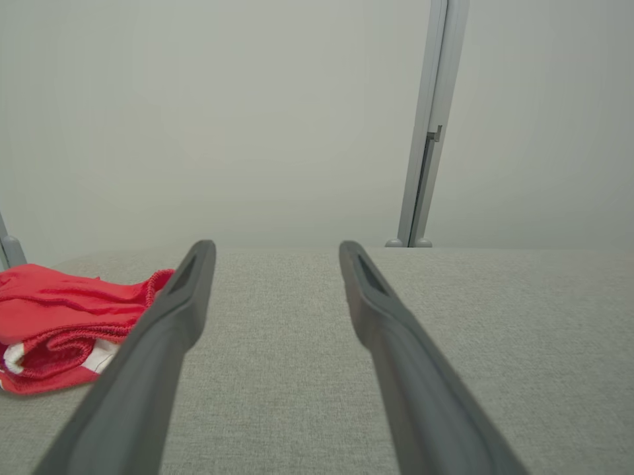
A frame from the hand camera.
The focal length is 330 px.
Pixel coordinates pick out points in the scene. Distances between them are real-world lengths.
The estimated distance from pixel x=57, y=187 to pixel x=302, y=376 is 76 cm.
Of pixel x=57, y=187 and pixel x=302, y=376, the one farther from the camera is pixel x=57, y=187.
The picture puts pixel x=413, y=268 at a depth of 42 cm.
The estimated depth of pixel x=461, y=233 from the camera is 79 cm.
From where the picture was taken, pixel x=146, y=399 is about 6 cm away.
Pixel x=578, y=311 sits 35 cm from the camera.
